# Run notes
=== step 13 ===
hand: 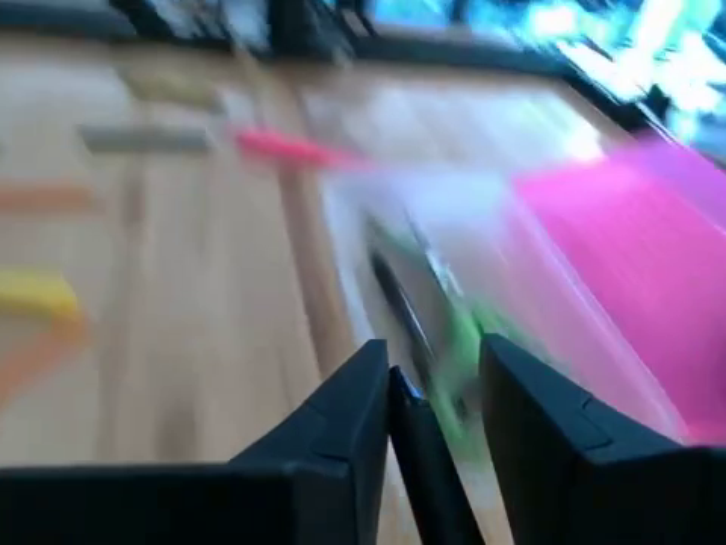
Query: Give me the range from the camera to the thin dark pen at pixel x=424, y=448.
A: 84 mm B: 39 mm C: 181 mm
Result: A
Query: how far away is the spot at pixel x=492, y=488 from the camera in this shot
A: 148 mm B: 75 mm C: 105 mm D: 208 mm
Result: D
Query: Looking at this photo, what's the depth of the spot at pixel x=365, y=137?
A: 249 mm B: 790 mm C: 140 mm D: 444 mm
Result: D
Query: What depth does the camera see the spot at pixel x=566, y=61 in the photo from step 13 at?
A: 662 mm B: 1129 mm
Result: A
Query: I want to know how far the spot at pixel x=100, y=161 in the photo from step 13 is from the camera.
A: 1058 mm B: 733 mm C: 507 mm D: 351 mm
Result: D
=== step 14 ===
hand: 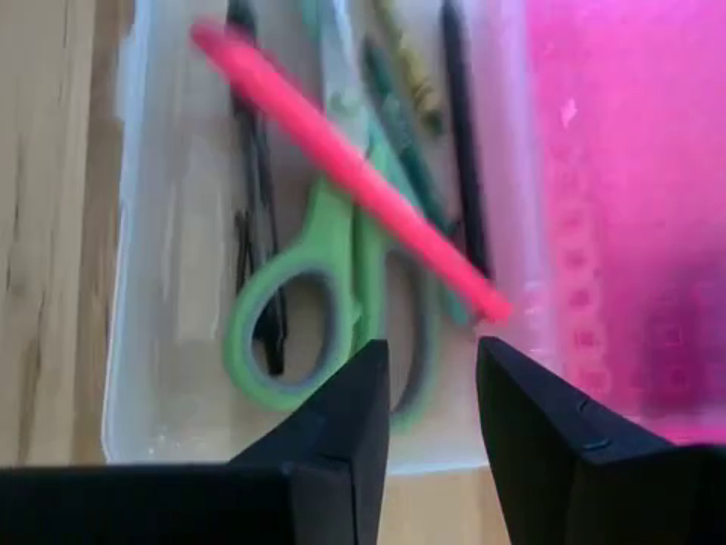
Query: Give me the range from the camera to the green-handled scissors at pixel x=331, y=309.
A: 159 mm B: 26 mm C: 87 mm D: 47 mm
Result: A
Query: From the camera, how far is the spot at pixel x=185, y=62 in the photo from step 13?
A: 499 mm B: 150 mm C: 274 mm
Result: A
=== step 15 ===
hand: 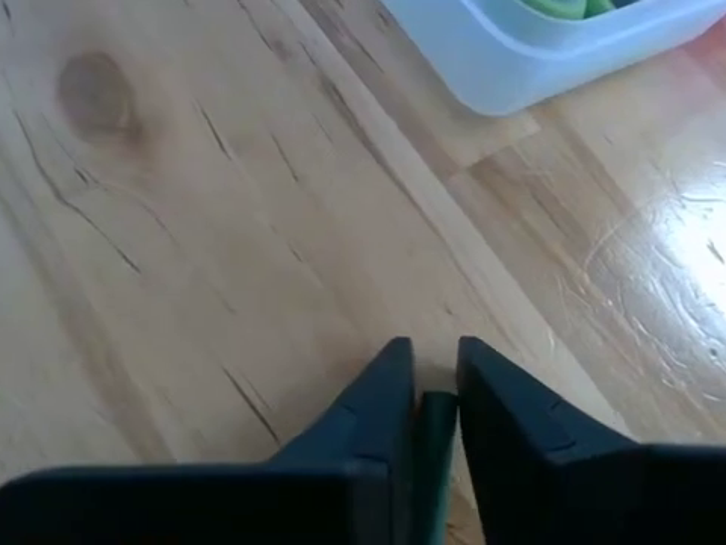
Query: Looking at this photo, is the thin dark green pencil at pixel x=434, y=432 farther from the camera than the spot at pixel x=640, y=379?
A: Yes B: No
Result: B
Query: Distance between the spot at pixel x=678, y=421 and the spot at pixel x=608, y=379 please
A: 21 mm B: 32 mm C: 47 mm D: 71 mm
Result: A
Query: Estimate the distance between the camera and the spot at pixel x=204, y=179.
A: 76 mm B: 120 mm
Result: B
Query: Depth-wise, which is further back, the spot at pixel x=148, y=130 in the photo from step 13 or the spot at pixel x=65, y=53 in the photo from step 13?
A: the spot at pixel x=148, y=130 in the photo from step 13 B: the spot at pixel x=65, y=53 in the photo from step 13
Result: B
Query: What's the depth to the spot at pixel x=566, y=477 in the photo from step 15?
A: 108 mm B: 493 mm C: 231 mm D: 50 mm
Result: D
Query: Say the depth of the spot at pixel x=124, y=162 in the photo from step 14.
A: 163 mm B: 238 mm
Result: A
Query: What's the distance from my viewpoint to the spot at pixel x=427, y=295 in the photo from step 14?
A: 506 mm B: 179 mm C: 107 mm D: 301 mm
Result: B
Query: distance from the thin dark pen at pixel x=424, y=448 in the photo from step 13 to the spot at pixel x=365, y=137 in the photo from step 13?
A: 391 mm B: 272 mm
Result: A
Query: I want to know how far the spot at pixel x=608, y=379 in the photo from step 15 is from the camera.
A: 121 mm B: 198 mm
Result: A
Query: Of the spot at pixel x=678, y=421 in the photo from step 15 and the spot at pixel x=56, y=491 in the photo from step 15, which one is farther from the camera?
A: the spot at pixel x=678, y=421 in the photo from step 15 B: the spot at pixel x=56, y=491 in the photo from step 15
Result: A
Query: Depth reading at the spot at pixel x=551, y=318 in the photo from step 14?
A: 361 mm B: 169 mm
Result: B
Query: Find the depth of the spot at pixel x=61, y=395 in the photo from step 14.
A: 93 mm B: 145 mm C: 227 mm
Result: B
